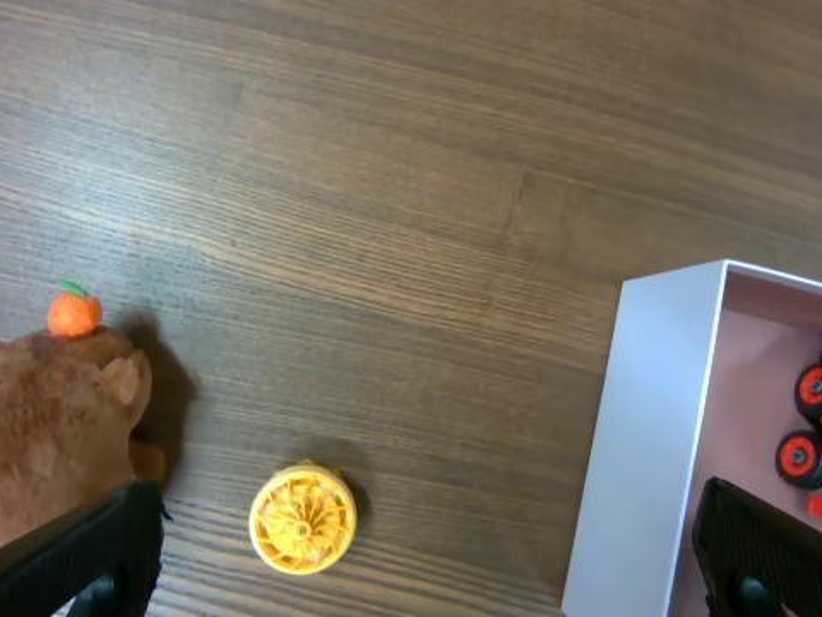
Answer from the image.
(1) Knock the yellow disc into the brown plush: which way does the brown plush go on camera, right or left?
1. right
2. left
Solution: 2
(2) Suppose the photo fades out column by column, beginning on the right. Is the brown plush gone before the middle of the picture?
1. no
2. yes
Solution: 1
